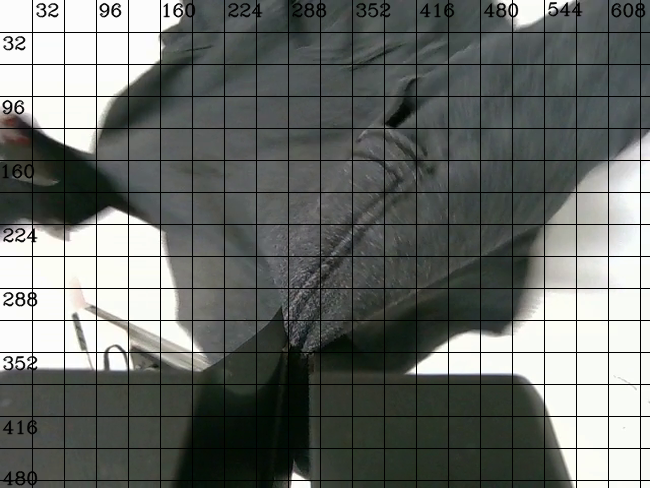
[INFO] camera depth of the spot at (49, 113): 64 centimetres
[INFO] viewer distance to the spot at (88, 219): 32 centimetres
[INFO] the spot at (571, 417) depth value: 29 centimetres
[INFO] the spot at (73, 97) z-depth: 58 centimetres
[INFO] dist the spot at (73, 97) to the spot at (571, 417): 72 centimetres
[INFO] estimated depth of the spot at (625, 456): 28 centimetres
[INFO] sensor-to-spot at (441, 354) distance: 34 centimetres
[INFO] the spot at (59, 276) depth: 81 centimetres
